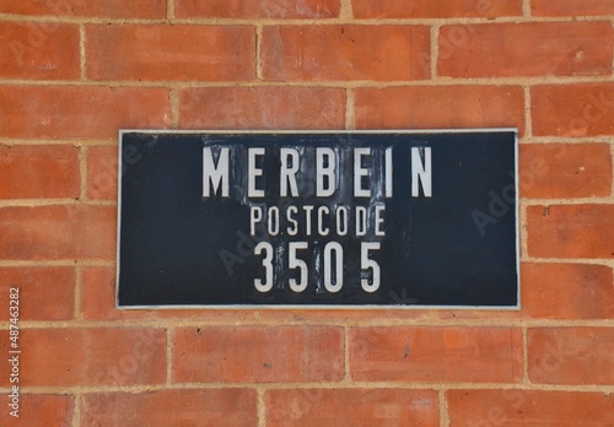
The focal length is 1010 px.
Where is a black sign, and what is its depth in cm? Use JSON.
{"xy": [319, 217], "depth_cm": 134.4}
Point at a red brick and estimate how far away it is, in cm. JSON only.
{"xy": [258, 353], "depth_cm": 134.3}
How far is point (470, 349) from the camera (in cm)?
133.8
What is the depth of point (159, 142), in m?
1.348
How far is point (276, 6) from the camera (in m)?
1.359
